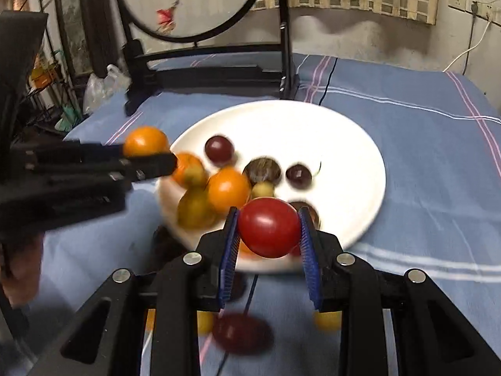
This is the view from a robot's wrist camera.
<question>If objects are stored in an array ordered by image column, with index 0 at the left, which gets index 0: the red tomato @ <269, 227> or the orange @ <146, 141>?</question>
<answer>the orange</answer>
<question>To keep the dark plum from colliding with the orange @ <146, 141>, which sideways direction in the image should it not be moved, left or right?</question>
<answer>left</answer>
